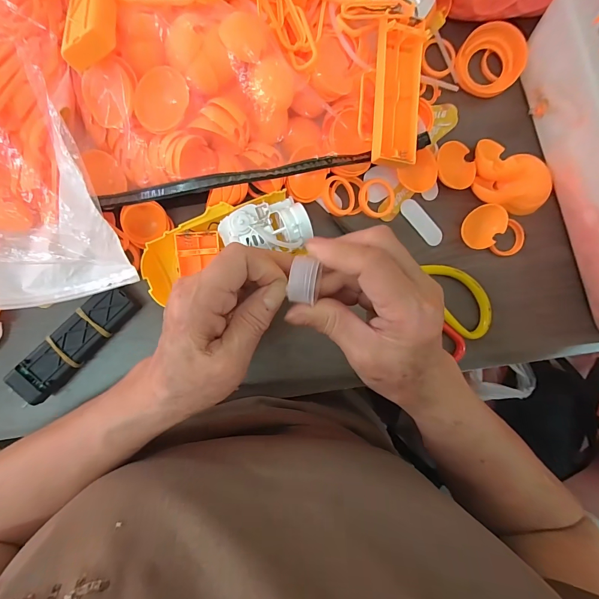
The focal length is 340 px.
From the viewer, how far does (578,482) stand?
58.8cm

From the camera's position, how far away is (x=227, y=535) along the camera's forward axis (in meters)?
0.162

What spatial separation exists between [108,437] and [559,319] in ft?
1.335

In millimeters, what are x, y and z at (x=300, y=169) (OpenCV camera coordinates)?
(0, -101, 262)

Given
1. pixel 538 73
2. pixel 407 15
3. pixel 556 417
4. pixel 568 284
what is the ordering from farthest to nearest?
1. pixel 556 417
2. pixel 568 284
3. pixel 538 73
4. pixel 407 15

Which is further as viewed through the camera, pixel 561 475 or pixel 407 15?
pixel 561 475

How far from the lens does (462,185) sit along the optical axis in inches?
12.59

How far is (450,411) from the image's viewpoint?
218mm

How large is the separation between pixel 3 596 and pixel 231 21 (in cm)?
35.6

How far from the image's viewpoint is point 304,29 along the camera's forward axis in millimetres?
253

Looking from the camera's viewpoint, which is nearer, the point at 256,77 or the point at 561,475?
the point at 256,77

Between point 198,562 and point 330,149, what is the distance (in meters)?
0.288

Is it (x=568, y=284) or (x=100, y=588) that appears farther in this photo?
(x=568, y=284)

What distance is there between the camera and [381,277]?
17.4 centimetres

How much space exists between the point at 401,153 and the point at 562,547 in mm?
300

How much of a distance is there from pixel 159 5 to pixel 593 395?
679 millimetres

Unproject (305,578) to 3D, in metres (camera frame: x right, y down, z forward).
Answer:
(0.002, 0.124, 0.150)

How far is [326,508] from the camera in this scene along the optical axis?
180 mm

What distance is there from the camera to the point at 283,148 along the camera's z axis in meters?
0.299

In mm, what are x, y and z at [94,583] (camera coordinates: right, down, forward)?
(-91, 125, 143)

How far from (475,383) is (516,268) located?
0.202m

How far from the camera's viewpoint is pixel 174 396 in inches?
7.00

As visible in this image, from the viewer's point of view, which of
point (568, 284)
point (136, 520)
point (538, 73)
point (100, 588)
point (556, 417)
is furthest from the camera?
point (556, 417)
